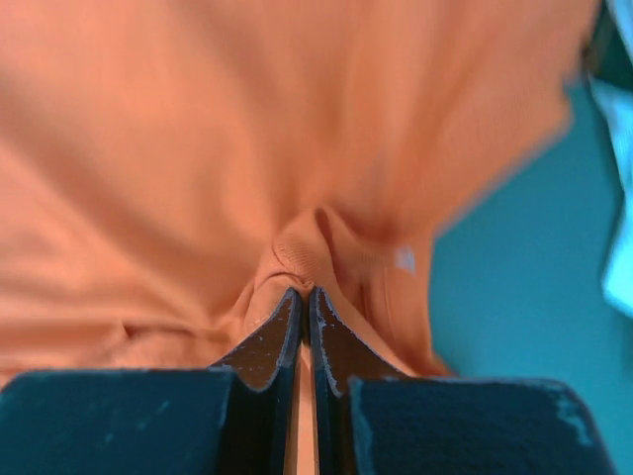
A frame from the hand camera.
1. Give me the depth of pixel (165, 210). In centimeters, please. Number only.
19.1
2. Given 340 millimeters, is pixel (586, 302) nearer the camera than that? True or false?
True
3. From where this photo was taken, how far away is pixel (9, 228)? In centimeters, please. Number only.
20.2
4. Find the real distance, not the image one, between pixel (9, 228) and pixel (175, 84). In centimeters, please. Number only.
12.1
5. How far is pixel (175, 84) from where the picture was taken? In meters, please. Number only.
0.172
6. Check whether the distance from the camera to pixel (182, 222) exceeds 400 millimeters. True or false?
False
